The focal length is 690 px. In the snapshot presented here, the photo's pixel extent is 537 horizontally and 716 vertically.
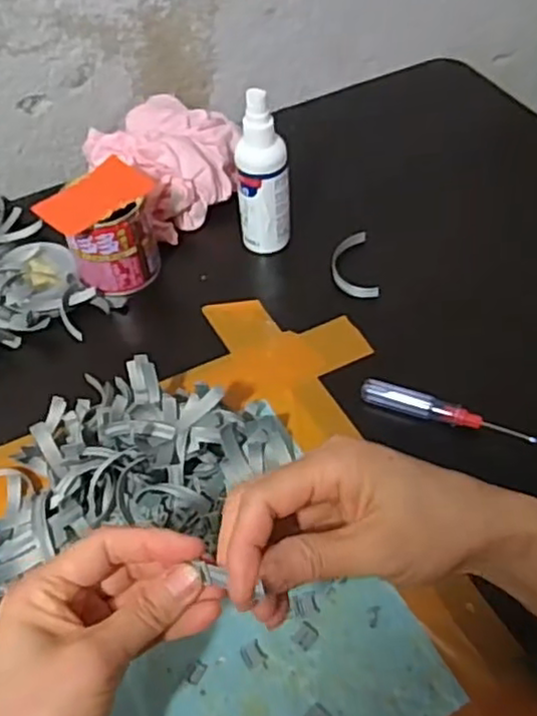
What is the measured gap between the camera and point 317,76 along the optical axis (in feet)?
2.37

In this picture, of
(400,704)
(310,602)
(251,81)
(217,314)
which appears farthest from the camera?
(251,81)

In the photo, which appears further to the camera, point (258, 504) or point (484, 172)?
point (484, 172)

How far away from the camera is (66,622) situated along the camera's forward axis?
29.0 centimetres

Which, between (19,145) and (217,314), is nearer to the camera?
(217,314)

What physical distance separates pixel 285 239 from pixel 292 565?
1.117 feet

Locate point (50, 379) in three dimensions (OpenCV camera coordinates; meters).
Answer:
(-0.162, 0.017, 0.517)

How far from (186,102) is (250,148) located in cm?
18.4

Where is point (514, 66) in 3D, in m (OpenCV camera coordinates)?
(0.294, -0.346, 0.839)

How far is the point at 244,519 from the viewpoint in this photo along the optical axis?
288 millimetres

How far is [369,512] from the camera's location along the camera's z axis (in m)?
0.30

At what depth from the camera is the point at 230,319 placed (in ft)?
1.74

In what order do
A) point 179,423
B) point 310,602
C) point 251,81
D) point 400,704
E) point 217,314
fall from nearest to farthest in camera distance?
point 400,704, point 310,602, point 179,423, point 217,314, point 251,81

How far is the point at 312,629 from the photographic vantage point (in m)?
0.38

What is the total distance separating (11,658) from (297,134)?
56.2 centimetres

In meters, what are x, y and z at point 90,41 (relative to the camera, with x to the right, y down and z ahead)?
(-0.145, -0.258, 0.586)

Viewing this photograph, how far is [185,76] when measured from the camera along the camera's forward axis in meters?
0.64

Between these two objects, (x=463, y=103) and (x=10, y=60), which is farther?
(x=463, y=103)

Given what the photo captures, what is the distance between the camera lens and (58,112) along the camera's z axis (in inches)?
24.09

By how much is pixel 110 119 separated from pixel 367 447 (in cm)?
45.4

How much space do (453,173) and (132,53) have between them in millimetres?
344

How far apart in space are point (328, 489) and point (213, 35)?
19.01 inches

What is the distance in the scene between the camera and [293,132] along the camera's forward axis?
696 mm
